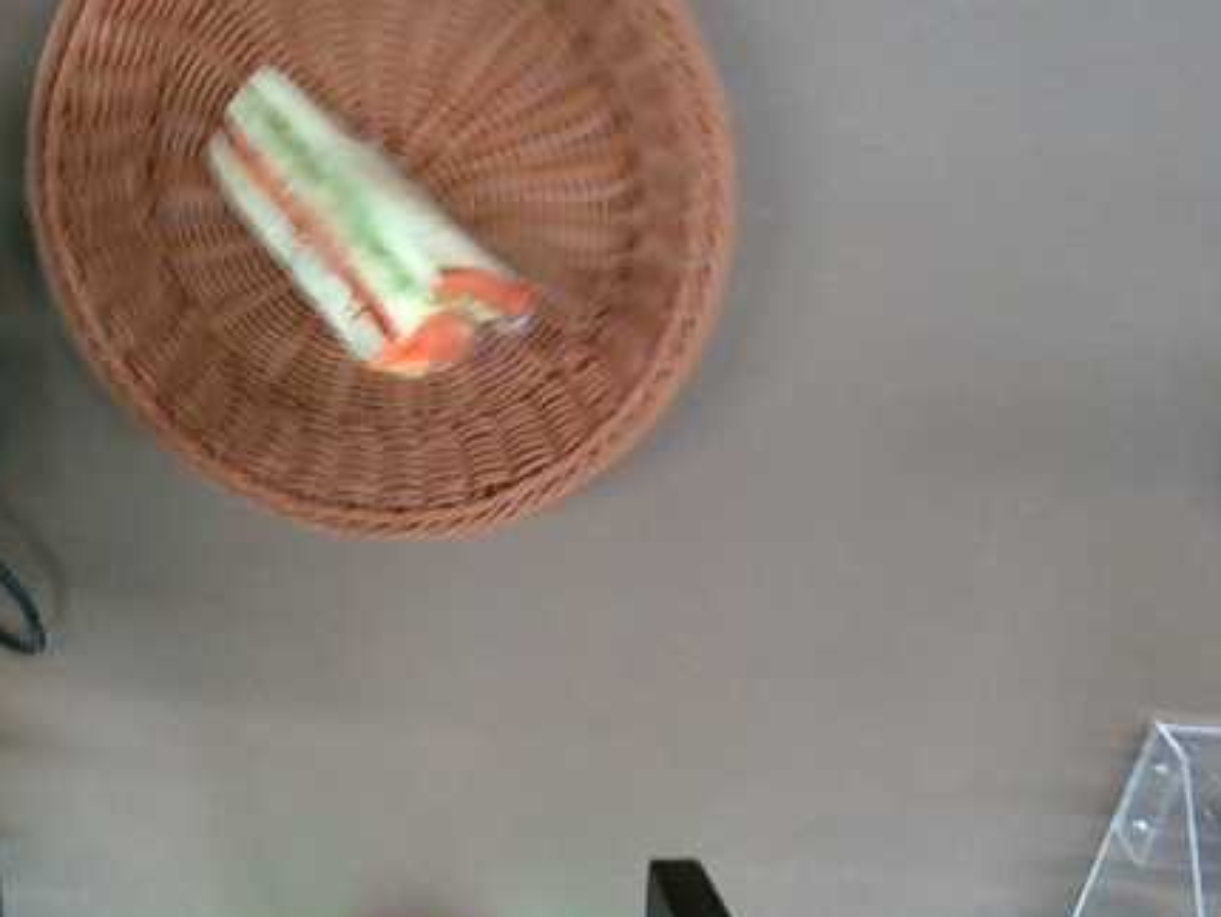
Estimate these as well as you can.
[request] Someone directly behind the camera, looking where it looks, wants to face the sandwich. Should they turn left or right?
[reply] left
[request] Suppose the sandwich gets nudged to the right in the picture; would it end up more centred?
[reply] yes
